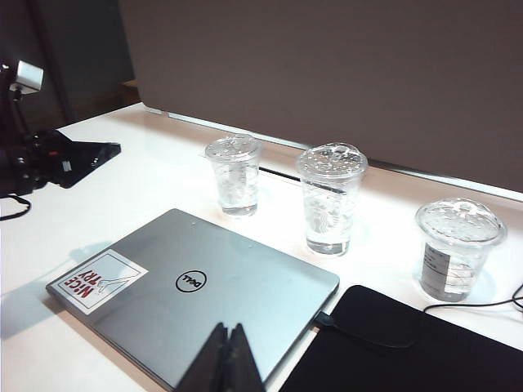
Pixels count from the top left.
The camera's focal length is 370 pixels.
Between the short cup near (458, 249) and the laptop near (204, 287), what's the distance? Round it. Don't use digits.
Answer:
Twelve inches
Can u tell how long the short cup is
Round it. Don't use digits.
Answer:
Five inches
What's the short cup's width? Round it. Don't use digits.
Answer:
Three inches
